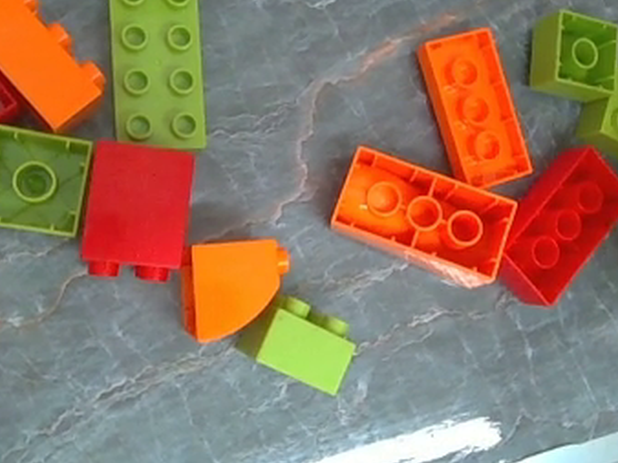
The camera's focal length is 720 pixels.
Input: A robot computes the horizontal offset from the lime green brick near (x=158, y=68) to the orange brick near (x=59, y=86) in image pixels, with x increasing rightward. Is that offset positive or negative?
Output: negative
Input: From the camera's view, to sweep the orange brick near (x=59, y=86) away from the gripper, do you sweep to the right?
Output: no
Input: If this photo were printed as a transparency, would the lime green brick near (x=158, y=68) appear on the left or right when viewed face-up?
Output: left
